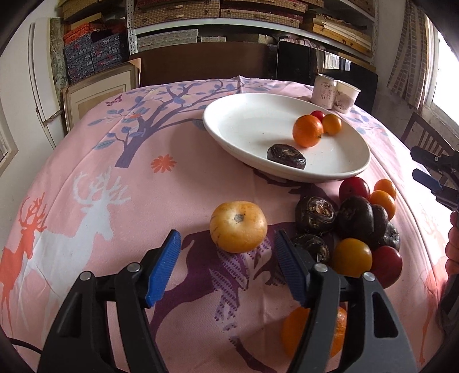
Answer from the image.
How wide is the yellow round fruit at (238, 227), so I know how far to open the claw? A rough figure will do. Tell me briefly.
42 mm, roughly.

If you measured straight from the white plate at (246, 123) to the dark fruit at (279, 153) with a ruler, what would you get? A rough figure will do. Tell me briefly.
I'd say 122 mm.

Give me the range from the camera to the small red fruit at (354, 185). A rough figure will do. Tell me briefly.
Somewhere near 149 mm.

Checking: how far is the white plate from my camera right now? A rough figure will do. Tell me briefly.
About 267 mm from the camera.

